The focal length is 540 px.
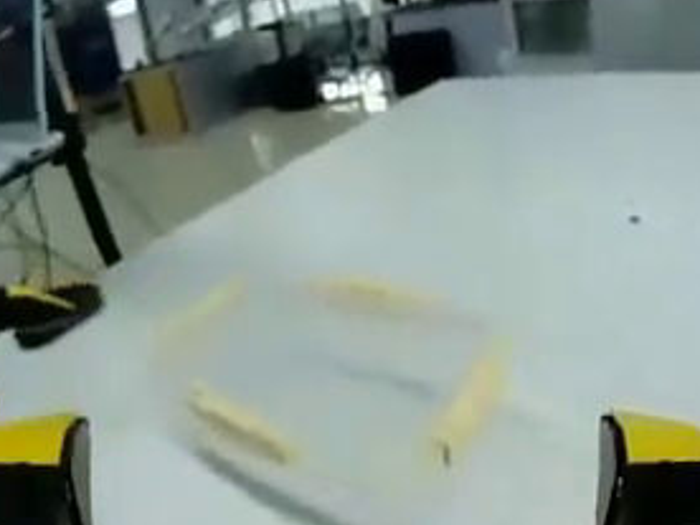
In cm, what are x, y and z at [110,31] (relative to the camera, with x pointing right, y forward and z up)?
(-240.6, 462.8, 222.2)

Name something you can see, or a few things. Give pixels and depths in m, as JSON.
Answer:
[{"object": "container", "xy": [336, 369], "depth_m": 0.357}, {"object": "monitor", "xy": [13, 39], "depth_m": 0.563}]

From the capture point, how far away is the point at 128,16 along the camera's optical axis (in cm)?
472.6

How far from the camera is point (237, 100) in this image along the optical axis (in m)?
4.647

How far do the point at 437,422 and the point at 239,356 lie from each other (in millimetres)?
161

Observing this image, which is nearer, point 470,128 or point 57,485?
point 57,485

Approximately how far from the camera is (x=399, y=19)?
418.3 centimetres

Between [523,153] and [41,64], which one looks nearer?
[41,64]

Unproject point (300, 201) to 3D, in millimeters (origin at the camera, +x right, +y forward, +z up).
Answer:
(-59, 645, 73)

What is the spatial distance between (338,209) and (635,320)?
0.361 m

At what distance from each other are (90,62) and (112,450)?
531.0 cm

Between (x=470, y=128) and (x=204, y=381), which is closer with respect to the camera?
(x=204, y=381)

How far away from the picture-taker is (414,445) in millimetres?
284

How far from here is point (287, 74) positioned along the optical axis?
178.95 inches

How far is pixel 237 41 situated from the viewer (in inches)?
178.24

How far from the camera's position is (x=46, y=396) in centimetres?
37.4

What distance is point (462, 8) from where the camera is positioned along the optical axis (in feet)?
12.616

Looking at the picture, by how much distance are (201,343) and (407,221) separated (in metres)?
0.236
